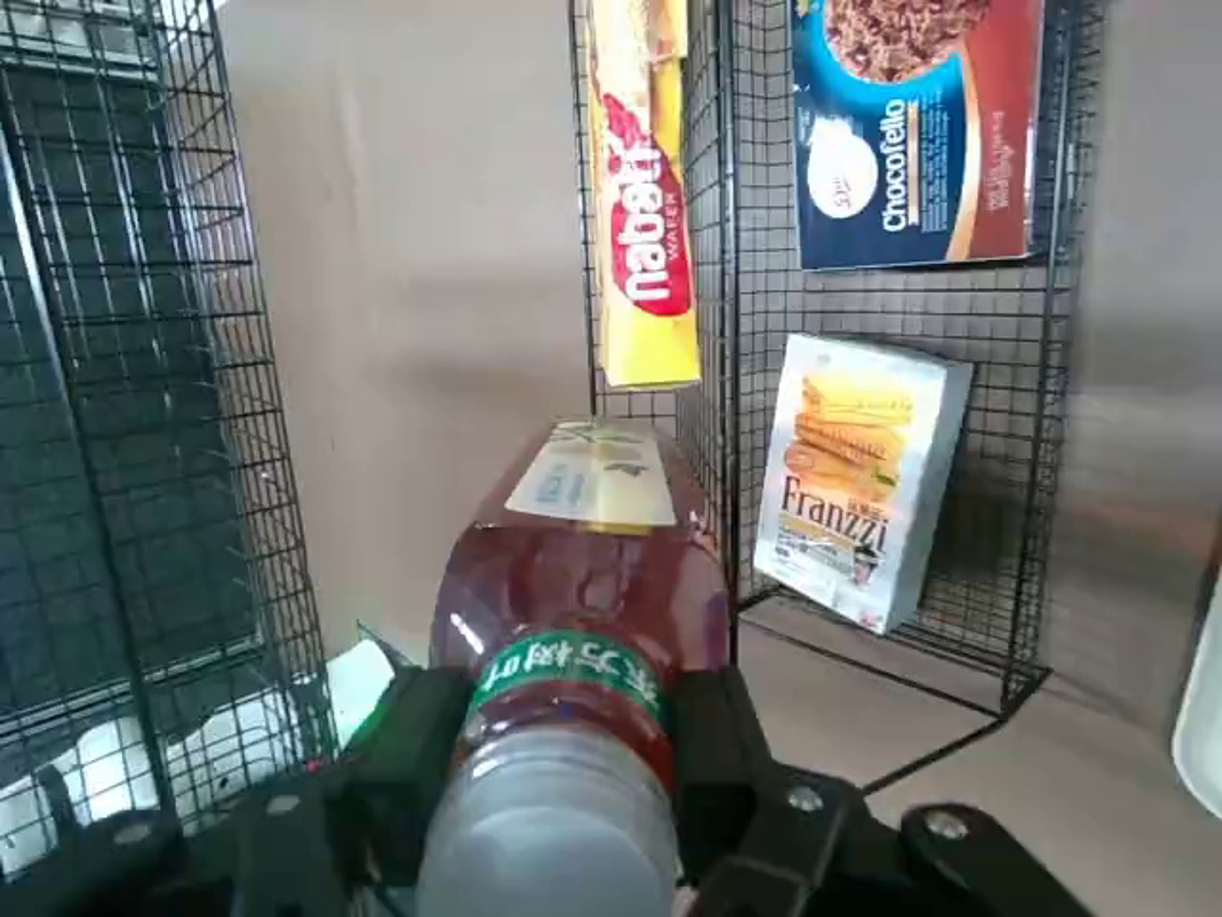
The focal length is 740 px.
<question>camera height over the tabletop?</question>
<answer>Approx. 41.9 cm.</answer>
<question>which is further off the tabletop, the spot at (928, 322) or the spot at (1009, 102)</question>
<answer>The spot at (1009, 102).</answer>
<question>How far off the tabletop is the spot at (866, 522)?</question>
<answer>Approx. 4.9 cm.</answer>
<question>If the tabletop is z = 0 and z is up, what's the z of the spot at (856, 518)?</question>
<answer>Approx. 4.9 cm.</answer>
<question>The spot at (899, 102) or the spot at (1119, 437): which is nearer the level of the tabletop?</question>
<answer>The spot at (1119, 437).</answer>
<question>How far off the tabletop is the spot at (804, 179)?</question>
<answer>Approx. 5.7 cm.</answer>
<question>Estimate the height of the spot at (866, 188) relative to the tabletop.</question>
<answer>Approx. 5.9 cm.</answer>
